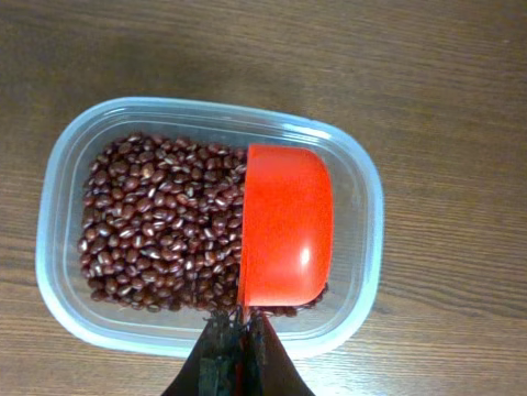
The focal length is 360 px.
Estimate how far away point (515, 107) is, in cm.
28.2
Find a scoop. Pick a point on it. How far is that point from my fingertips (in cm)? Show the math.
Where the fingertips would meet: pixel (243, 328), depth ~ 9.5 cm
Scoop: pixel (287, 215), depth ~ 10.9 cm
Ahead = object depth - fingertip depth = 10.9 - 9.5 = 1.4 cm
Right of the fingertips ~ 1.3 cm
Down from the fingertips ~ -3.0 cm
Distance = sqrt(ahead**2 + right**2 + down**2) = sqrt(1.4**2 + 1.3**2 + (-3.0)**2) = 3.6 cm
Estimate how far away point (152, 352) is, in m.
0.16
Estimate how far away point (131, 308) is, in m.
0.18
